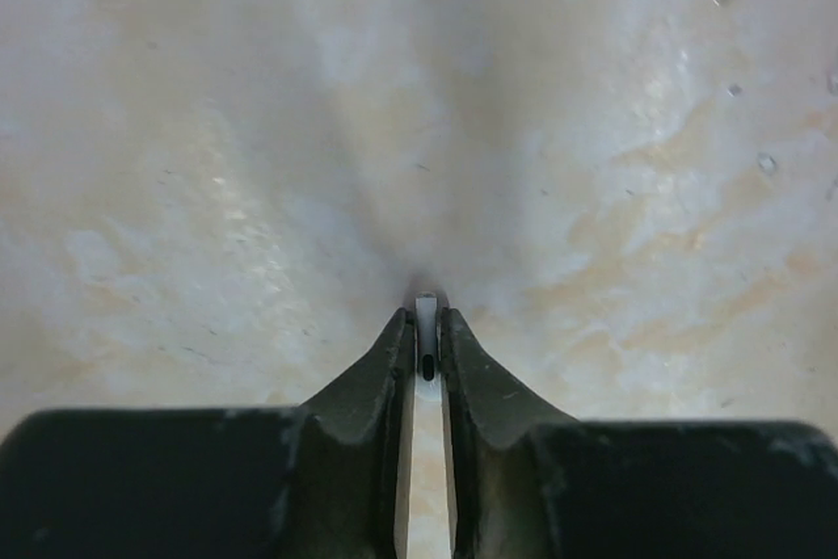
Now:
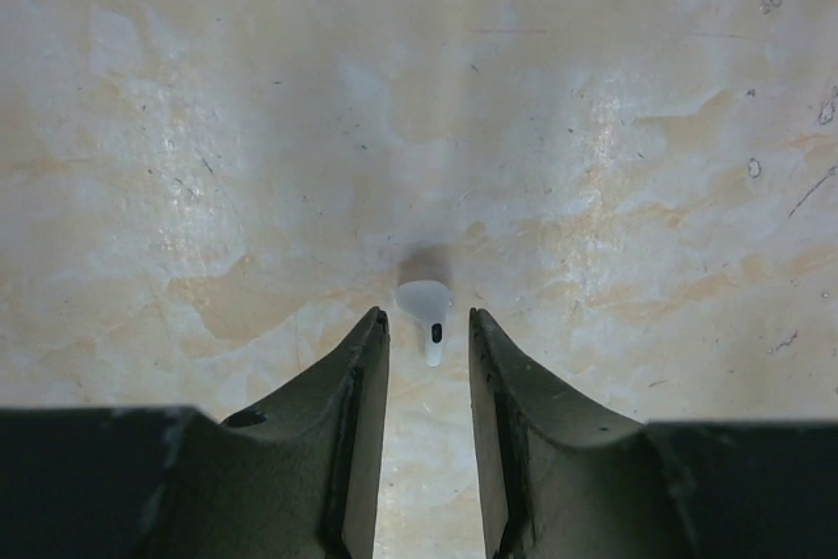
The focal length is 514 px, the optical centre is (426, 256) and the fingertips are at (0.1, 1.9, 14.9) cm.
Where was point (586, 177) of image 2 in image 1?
[575, 232]
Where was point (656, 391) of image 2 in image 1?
[731, 409]
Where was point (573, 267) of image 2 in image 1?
[593, 317]
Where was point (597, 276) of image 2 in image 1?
[623, 321]
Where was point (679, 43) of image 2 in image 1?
[633, 69]
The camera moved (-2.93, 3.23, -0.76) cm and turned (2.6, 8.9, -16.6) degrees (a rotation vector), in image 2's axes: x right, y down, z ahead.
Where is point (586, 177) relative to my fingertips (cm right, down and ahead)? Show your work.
Match in image 1: (575, 232)
Lens distortion: small
Corrected for the turn = (575, 232) rotated by (-2.6, -8.9, 16.6) degrees = (490, 286)
Disparity in y = 286 - 177 = 109 px
Pixels from centre = 286 - 256 = 30 px
Depth = (focal length * move down - pixels from centre * move ahead) / disparity = (514 * 3.23 - 30 * (-0.76)) / 109 = (1660.22 - (-22.8)) / 109 = 1683.02 / 109 = 15.4 cm
Right of the camera = (x - centre x) * depth / focal length = (586 - 426) * 15.4 / 514 = 4.8 cm
Down from the camera = (y - centre y) * depth / focal length = (177 - 256) * 15.4 / 514 = -2.4 cm
From the fingertips = (right, down, depth) - fingertips = (4.8, -2.4, 15.4) - (0.1, 1.9, 14.9) = (4.7, -4.3, 0.5) cm
Between the fingers? no
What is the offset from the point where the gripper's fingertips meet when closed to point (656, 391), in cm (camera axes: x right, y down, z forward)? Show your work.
Match in image 1: (731, 409)
Lens distortion: small
Corrected for the turn = (731, 409) rotated by (-2.6, -8.9, 16.6) degrees = (582, 489)
Disparity in y = 489 - 391 = 98 px
Pixels from centre = 489 - 256 = 233 px
Depth = (focal length * move down - pixels from centre * move ahead) / disparity = (514 * 3.23 - 233 * (-0.76)) / 98 = (1660.22 - (-177.08)) / 98 = 1837.3 / 98 = 18.7 cm
Right of the camera = (x - centre x) * depth / focal length = (656 - 426) * 18.7 / 514 = 8.4 cm
Down from the camera = (y - centre y) * depth / focal length = (391 - 256) * 18.7 / 514 = 4.9 cm
From the fingertips = (right, down, depth) - fingertips = (8.4, 4.9, 18.7) - (0.1, 1.9, 14.9) = (8.3, 3.0, 3.8) cm
Between the fingers? no
